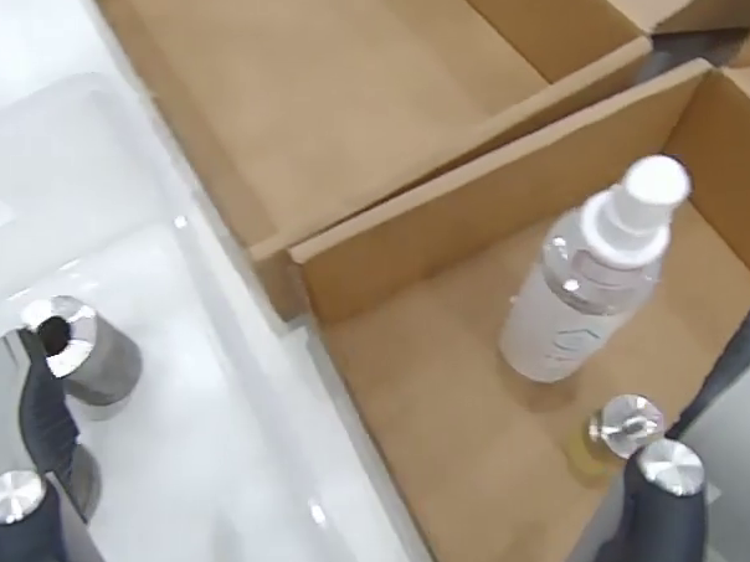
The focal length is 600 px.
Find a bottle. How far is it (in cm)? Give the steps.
Location: (595, 272)
Edge pixels: (545, 241), (649, 294)
Apparent size = √((649 - 545)² + (294 - 241)²) = 117 px
Real size ≈ 3.8 cm
Depth = focal length · real size / apparent size = 600 · 3.8 / 117 = 19.5 cm
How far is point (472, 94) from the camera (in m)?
0.340
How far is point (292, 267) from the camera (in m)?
0.237
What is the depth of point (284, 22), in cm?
37.6
